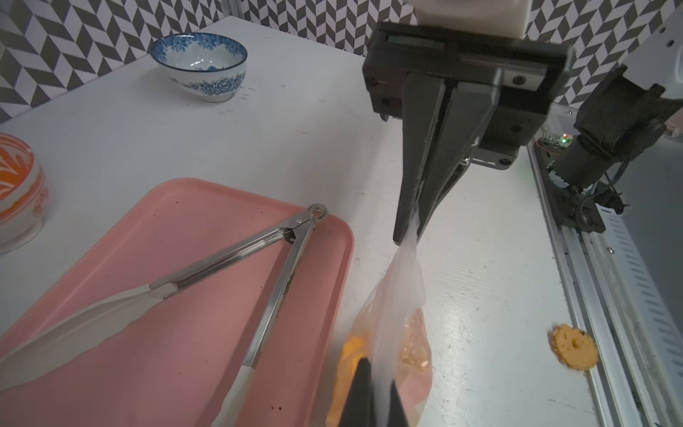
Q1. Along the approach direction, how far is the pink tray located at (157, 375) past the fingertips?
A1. Roughly 6.9 cm

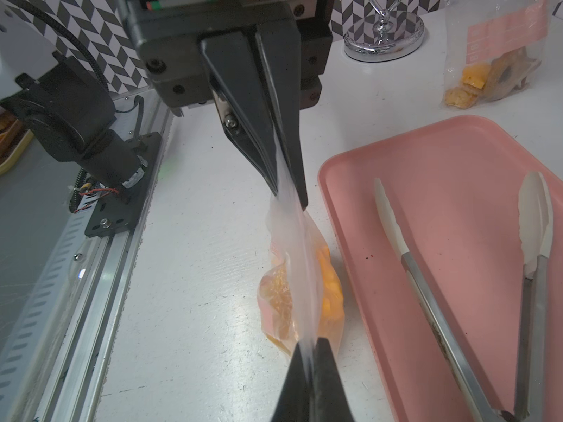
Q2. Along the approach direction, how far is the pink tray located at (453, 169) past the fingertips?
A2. Roughly 23.8 cm

